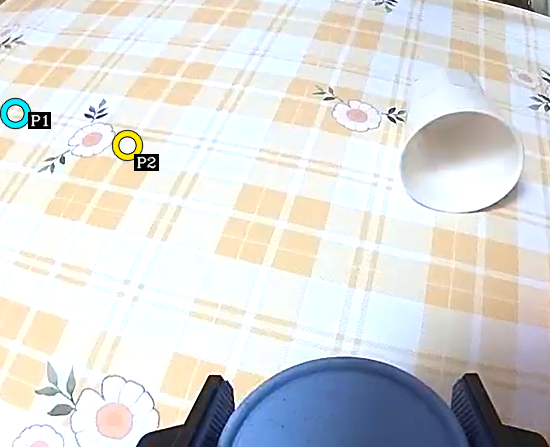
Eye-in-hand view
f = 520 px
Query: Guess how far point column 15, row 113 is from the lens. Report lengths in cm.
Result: 32.3 cm
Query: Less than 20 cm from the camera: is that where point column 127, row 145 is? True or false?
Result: false
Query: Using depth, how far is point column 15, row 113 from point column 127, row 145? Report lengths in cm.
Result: 9.9 cm
